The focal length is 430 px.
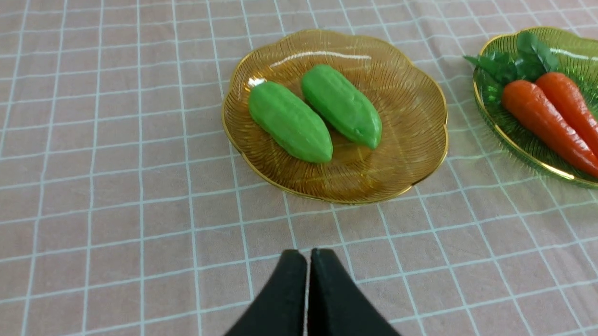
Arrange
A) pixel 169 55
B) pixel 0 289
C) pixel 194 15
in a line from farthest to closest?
pixel 194 15, pixel 169 55, pixel 0 289

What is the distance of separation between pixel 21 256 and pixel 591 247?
549 millimetres

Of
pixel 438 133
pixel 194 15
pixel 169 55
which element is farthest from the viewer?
pixel 194 15

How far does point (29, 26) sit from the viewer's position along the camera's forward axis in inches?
22.34

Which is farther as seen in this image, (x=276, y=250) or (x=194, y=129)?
(x=194, y=129)

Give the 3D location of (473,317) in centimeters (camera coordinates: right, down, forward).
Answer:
(15.6, 13.4, 38.9)

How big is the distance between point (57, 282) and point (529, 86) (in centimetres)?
53.8

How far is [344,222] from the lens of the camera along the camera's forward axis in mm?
435

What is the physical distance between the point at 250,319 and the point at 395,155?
42.6 cm

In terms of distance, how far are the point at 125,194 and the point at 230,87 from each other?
6.21 inches

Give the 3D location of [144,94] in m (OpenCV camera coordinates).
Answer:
(-0.182, -0.087, 0.515)

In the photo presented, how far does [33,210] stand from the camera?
42.1cm

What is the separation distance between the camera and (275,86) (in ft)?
1.540

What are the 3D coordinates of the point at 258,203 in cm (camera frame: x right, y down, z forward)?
(-4.1, 3.6, 44.0)

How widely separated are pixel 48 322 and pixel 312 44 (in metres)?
0.398

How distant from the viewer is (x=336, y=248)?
0.417m

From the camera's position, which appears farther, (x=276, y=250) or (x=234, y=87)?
(x=234, y=87)

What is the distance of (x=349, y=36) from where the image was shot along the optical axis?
1.794ft

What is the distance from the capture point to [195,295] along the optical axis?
15.12 inches

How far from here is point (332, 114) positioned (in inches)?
18.50

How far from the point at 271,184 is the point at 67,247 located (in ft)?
0.646

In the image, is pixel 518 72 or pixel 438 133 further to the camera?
pixel 518 72

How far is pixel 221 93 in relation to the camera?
1.716ft
